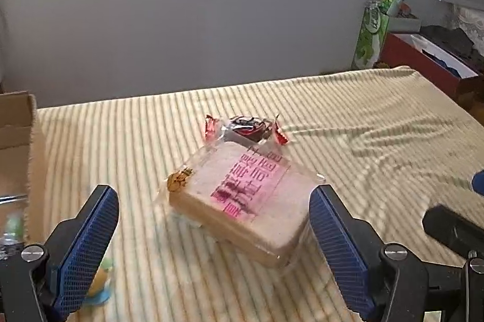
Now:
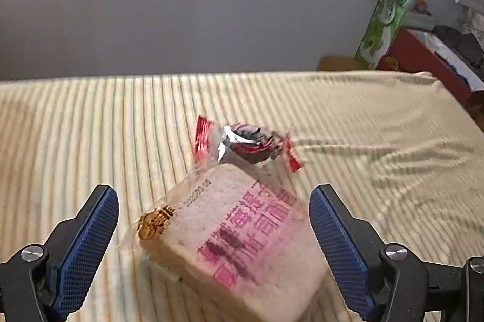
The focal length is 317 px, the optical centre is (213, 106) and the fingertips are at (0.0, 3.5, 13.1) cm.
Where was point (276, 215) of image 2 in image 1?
[267, 168]
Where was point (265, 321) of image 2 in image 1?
[264, 240]
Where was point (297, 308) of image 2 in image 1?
[289, 231]
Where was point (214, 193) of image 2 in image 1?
[221, 160]
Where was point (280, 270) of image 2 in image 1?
[273, 206]
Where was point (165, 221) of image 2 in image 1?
[186, 177]
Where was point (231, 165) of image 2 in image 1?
[232, 142]
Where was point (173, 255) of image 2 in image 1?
[193, 200]
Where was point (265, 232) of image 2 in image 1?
[259, 179]
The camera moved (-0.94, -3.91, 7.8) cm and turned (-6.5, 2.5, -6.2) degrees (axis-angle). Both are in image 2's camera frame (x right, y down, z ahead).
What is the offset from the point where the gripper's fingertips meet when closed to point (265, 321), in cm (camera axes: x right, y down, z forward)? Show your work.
In image 1: (264, 240)
Lens distortion: too large to triangulate
Estimated depth ≈ 13.4 cm
Right of the camera ≈ 2.7 cm
Down from the camera ≈ 11.1 cm
Offset = (right, down, depth) − fingertips = (2.7, 11.1, 13.4) − (0.0, 3.5, 13.1) = (2.7, 7.6, 0.3) cm
Would the fingertips close on that exact spot? no
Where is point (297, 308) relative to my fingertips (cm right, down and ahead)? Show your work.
In image 1: (289, 231)
Lens distortion: too large to triangulate
Estimated depth ≈ 14.0 cm
Right of the camera ≈ 4.5 cm
Down from the camera ≈ 10.8 cm
Offset = (right, down, depth) − fingertips = (4.5, 10.8, 14.0) − (0.0, 3.5, 13.1) = (4.5, 7.3, 0.9) cm
Would the fingertips close on that exact spot? no
